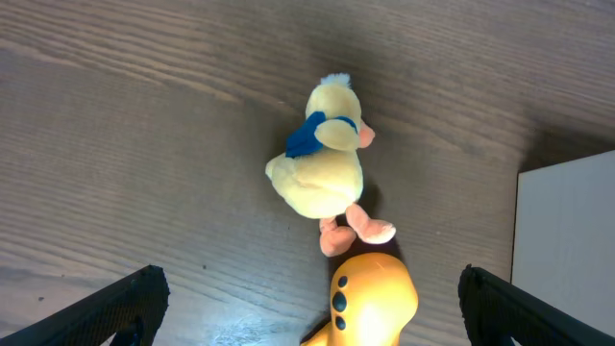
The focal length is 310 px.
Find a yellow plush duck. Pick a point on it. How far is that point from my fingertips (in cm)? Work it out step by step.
Where the fingertips would meet: at (306, 284), depth ≈ 9.5 cm
Yellow plush duck: at (314, 173), depth ≈ 22.9 cm
Ahead = object depth − fingertip depth = 22.9 − 9.5 = 13.4 cm
Right of the fingertips ≈ 0.5 cm
Down from the fingertips ≈ -3.4 cm
Distance = √(ahead² + right² + down²) = √(13.4² + 0.5² + (-3.4)²) = 13.8 cm
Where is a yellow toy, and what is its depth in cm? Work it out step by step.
Position in the image: (375, 297)
Opposite edges: (331, 293), (402, 327)
Apparent span = √((402 − 331)² + (327 − 293)²) = 79 px
Real span ≈ 5.6 cm
Depth = focal length × real span ÷ apparent span = 310 × 5.6 ÷ 79 = 22.0 cm
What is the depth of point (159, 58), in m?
0.305
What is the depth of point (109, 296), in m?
0.072
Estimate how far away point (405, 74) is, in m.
0.316
